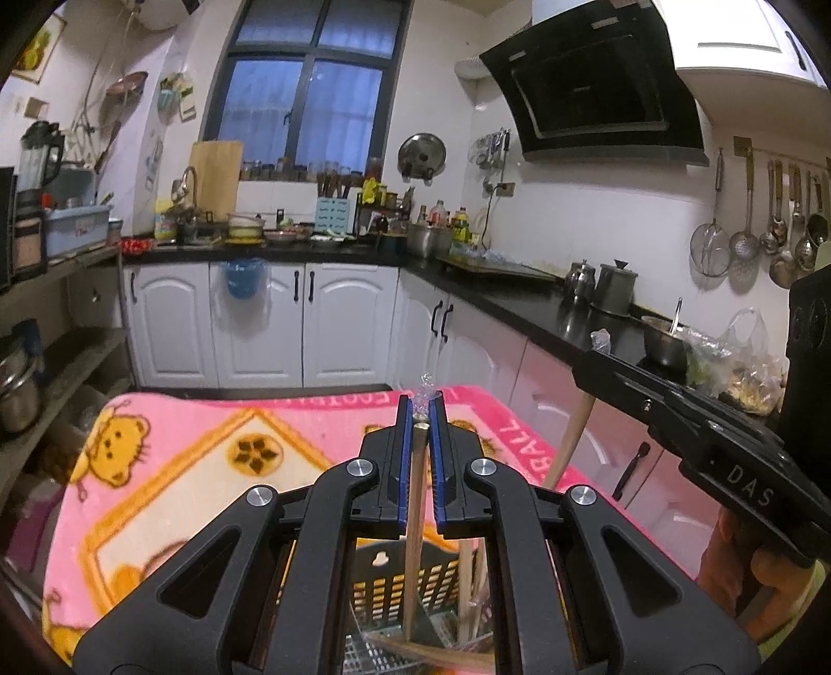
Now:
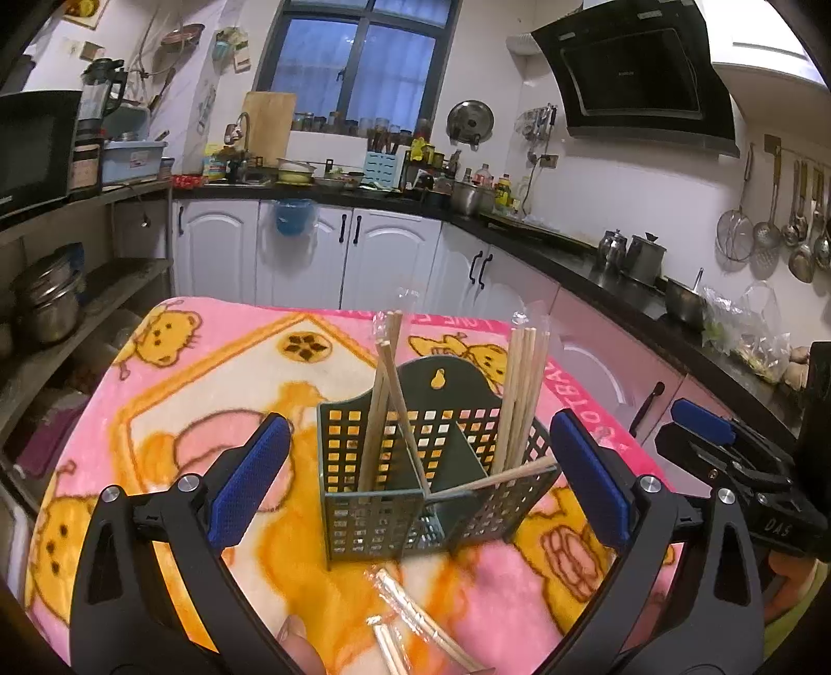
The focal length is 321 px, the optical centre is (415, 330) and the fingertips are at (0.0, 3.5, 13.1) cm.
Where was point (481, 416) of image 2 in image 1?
[438, 570]
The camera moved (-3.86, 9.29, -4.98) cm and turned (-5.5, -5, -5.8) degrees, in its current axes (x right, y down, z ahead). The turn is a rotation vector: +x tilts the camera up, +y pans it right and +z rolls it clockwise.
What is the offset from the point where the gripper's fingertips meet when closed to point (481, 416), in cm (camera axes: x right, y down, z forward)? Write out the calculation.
Same point in image 1: (438, 570)
Lens distortion: too large to triangulate
Depth ≈ 26.5 cm
Right of the camera ≈ 5.7 cm
Down from the camera ≈ 7.5 cm
From the fingertips = (right, down, depth) - fingertips = (5.7, 7.5, 26.5) - (0.0, 3.5, 13.1) = (5.7, 4.0, 13.4) cm
Would the fingertips close on that exact spot? no
